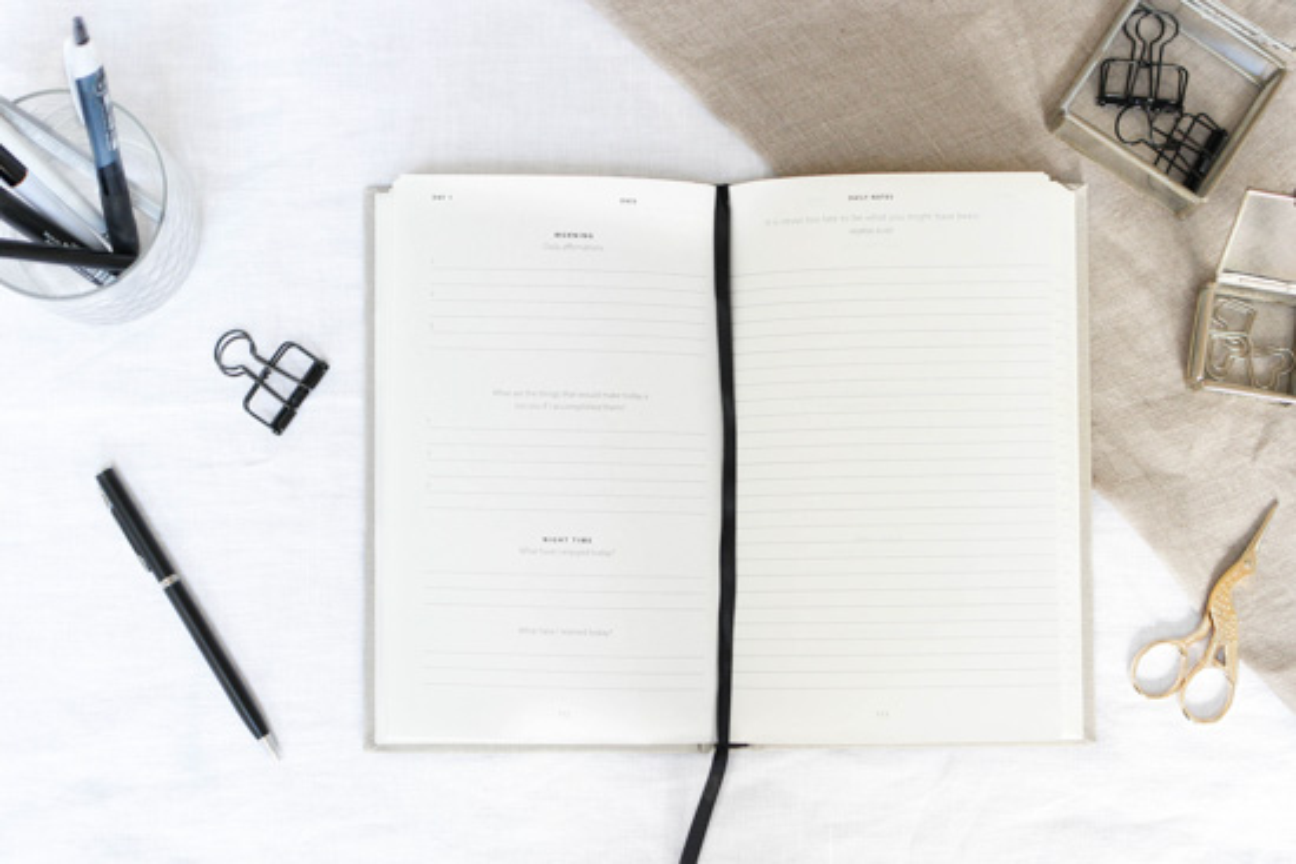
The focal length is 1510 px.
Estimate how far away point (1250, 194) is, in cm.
57.4
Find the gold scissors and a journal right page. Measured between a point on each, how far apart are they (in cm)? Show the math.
Gold scissors: pixel (1212, 634), depth ≈ 58.1 cm
Journal right page: pixel (910, 457), depth ≈ 57.6 cm
Gap in the image plane ≈ 13.5 cm
Depth gap = 58.1 - 57.6 = 0.5 cm
Total distance = sqrt(gap in the image plane^2 + depth gap^2) = sqrt(13.5^2 + 0.5^2) = 13.5 cm
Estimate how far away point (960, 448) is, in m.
0.575
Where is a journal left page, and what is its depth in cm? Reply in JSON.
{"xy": [545, 460], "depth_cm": 57.9}
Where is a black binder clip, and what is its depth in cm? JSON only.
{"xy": [1177, 142], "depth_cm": 58.0}
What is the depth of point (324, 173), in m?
0.590
